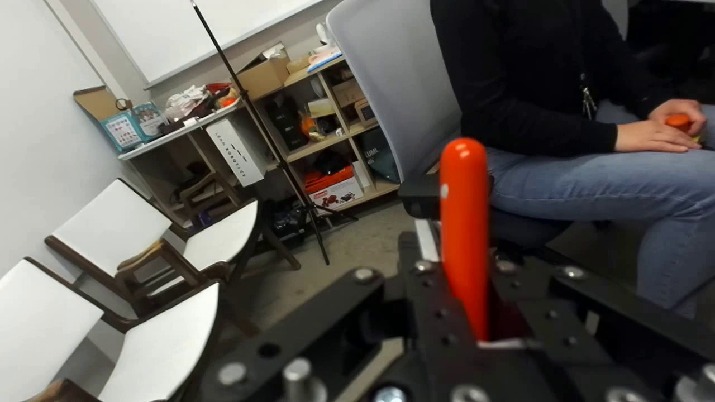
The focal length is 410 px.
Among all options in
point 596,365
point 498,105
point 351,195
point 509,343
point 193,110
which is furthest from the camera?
point 351,195

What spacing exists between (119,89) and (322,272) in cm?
157.1

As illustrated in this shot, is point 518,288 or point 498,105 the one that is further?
point 498,105

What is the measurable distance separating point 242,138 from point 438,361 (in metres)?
2.07

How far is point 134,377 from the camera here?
1.25 m

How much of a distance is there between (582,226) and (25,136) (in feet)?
7.41

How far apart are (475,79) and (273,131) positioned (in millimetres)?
1416

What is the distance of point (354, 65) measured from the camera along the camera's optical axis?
3.640 ft

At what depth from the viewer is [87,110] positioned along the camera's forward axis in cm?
205.6

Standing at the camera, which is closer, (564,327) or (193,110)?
(564,327)

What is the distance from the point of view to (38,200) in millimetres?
1651

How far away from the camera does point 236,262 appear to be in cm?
164.4

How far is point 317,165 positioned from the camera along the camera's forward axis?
2.43m

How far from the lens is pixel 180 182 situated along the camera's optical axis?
2.58 metres

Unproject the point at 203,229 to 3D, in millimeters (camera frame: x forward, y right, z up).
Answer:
(2117, -792, -146)

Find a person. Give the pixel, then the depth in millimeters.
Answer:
(530,83), 936 millimeters

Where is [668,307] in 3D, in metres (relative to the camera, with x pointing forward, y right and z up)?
(0.939, 0.715, -0.244)

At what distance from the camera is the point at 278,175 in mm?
2456
